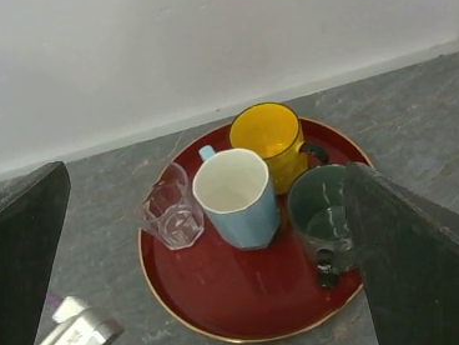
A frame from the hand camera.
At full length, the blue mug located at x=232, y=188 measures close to 115 mm.
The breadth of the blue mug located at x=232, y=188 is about 76 mm.
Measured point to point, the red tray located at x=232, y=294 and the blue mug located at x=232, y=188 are 131 mm apart.
